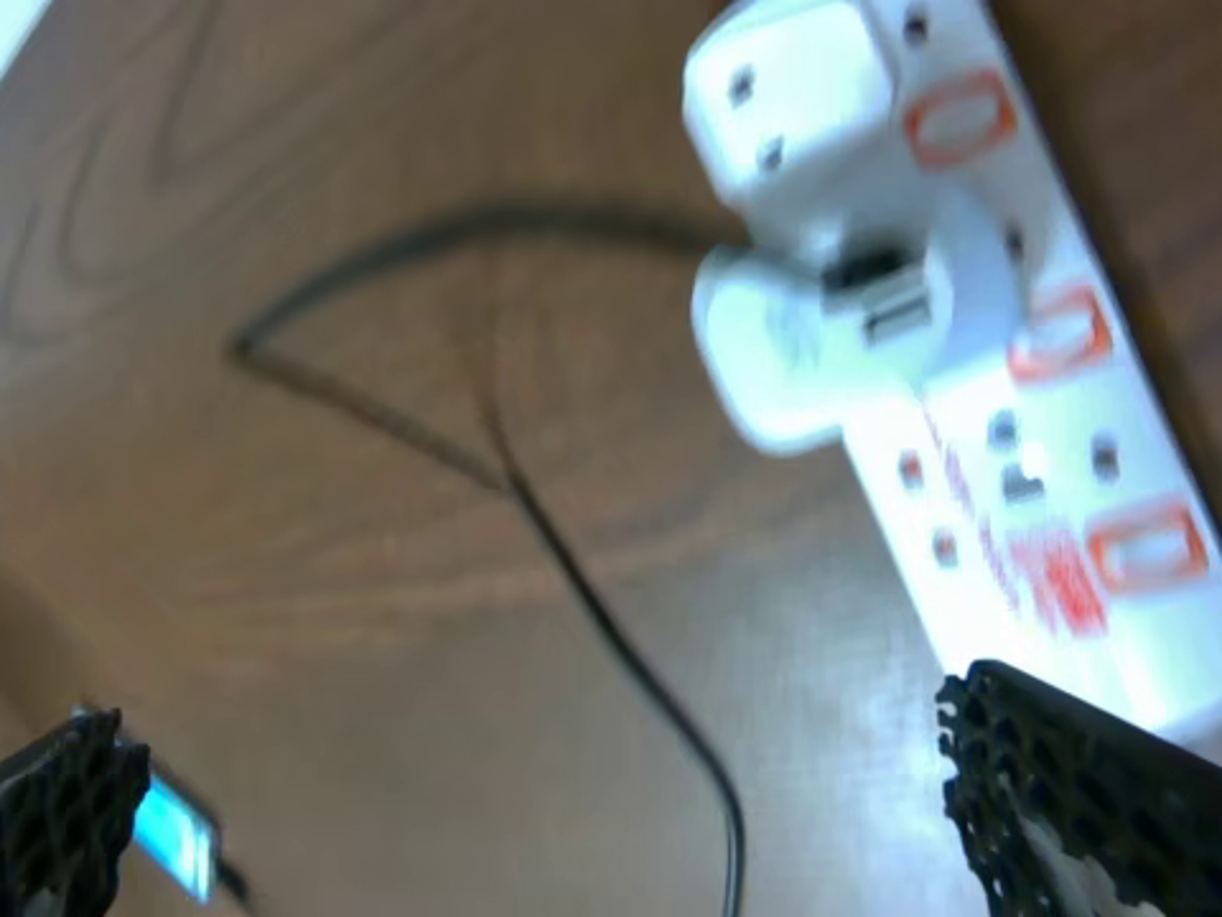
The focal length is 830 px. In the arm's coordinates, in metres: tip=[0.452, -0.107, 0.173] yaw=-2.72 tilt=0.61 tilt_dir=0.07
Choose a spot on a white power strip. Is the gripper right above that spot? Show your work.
White power strip: at (856, 103)
Going straight down, the gripper lands at: (852, 455)
Gap right in the picture ≈ 0.000 m
Gap up in the picture ≈ 0.092 m
Picture right, in the arm's axes = (cos(yaw), sin(yaw)) = (cos(-2.72), sin(-2.72)) = (-0.912, -0.409)
Picture up, in the arm's axes = (-sin(yaw), cos(yaw)) = (0.409, -0.912)
Move = gap right × picture right + gap up × picture up = 0.000 × (-0.912, -0.409) + 0.092 × (0.409, -0.912) = (0.038, -0.084) m
Goal = tip + move = (0.452, -0.107) + (0.038, -0.084) = (0.490, -0.191) m
Distance to move = √(0.038² + (-0.084)²) = 0.092 m
Lined up (within 0.02 m)? 0.092 ≥ 0.02, so no
